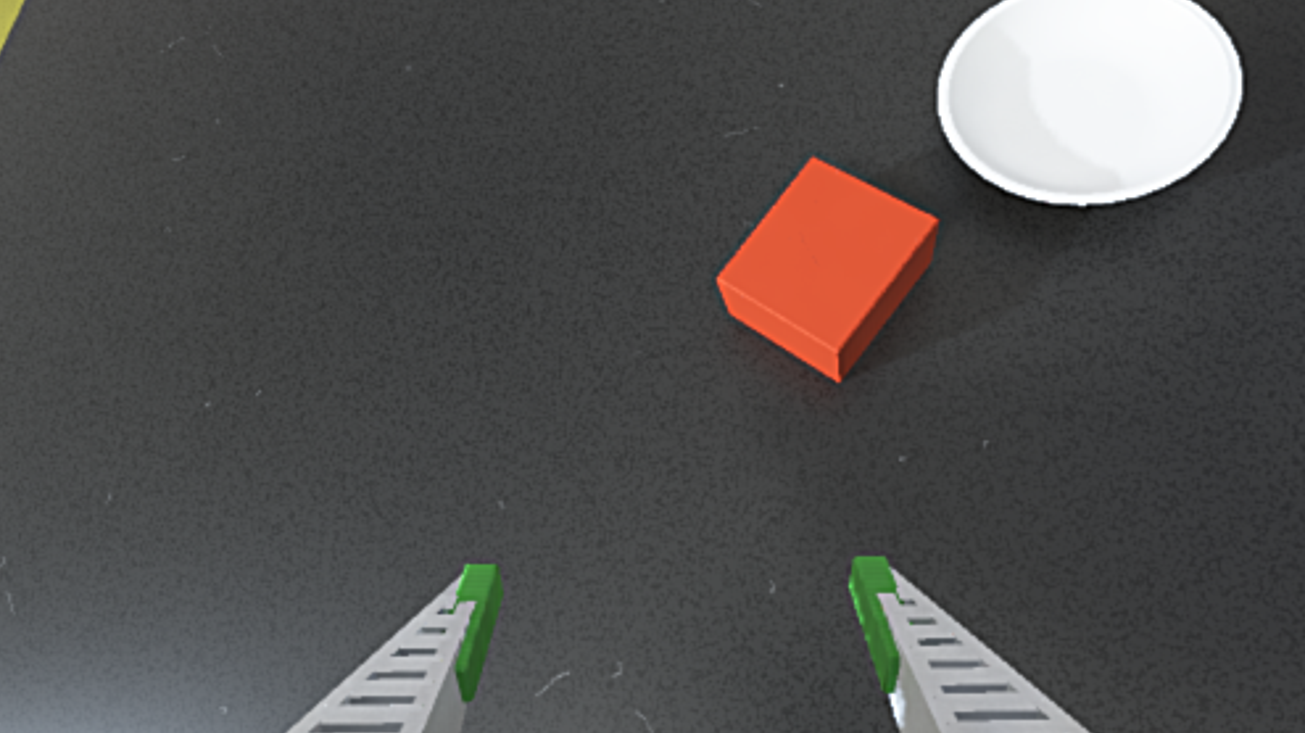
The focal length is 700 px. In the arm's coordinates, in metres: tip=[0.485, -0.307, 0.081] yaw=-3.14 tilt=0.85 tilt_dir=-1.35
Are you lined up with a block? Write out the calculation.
Block: pixel (829, 267)
Going straight down, the gripper lands at: (742, 596)
Gap right in the image ≈ 0.036 m
Gap up in the image ≈ 0.096 m
Image right, in the arm's axes = (cos(yaw), sin(yaw)) = (cos(-3.14), sin(-3.14)) = (-1.000, -0.002)
Image up, in the arm's axes = (-sin(yaw), cos(yaw)) = (0.002, -1.000)
Move = gap right × image right + gap up × image up = 0.036 × (-1.000, -0.002) + 0.096 × (0.002, -1.000) = (-0.036, -0.096) m
Target = tip + move = (0.485, -0.307) + (-0.036, -0.096) = (0.449, -0.403) m
Length of the move = √((-0.036)² + (-0.096)²) = 0.103 m
Lined up (within 0.02 m)? 0.103 ≥ 0.02, so no
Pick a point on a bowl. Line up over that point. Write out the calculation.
Bowl: pixel (1090, 90)
Going straight down, the gripper lands at: (742, 596)
Gap right in the image ≈ 0.127 m
Gap up in the image ≈ 0.162 m
Image right, in the arm's axes = (cos(yaw), sin(yaw)) = (cos(-3.14), sin(-3.14)) = (-1.000, -0.002)
Image up, in the arm's axes = (-sin(yaw), cos(yaw)) = (0.002, -1.000)
Move = gap right × image right + gap up × image up = 0.127 × (-1.000, -0.002) + 0.162 × (0.002, -1.000) = (-0.127, -0.162) m
Target = tip + move = (0.485, -0.307) + (-0.127, -0.162) = (0.358, -0.469) m
Length of the move = √((-0.127)² + (-0.162)²) = 0.206 m
Lined up before the move (within 0.02 m)? 0.206 ≥ 0.02, so no
